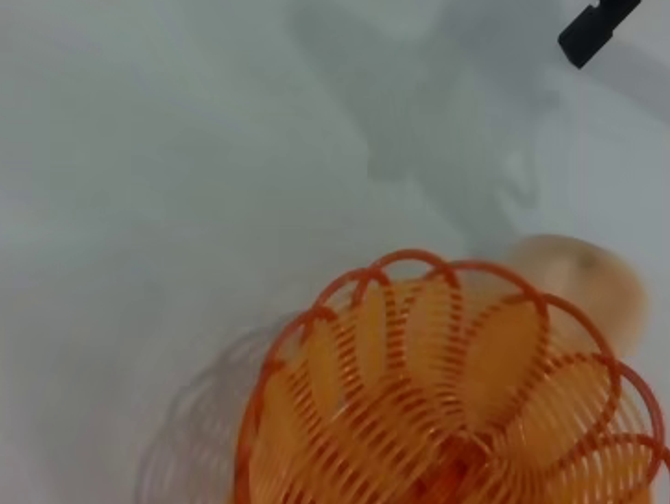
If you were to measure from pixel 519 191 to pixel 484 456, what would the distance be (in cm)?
17.0

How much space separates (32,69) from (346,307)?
0.162 metres

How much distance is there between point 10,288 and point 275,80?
6.88 inches

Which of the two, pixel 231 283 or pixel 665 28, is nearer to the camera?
pixel 231 283

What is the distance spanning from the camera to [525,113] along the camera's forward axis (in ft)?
1.825

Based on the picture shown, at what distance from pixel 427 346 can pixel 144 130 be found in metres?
0.137

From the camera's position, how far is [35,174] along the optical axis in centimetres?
39.0

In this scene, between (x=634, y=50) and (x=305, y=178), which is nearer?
(x=305, y=178)

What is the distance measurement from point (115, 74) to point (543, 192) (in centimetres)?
20.3

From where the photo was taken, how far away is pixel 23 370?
340 millimetres

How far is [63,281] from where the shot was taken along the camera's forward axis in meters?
0.367

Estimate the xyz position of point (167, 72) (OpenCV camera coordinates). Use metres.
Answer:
(-0.069, -0.074, 0.457)

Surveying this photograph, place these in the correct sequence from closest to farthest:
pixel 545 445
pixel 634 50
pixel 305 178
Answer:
pixel 545 445 < pixel 305 178 < pixel 634 50

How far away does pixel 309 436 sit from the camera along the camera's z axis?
0.344m

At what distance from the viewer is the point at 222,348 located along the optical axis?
38.2 centimetres

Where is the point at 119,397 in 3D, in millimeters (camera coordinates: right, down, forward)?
(-67, 46, 350)

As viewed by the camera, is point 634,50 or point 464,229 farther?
point 634,50

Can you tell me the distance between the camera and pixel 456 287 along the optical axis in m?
0.387

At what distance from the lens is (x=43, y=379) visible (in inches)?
13.46

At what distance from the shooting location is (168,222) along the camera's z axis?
1.330ft

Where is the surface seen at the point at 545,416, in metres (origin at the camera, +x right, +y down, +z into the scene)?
(0.070, 0.055, 0.393)

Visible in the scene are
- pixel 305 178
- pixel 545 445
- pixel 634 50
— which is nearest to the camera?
pixel 545 445

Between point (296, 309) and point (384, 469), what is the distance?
0.252 feet
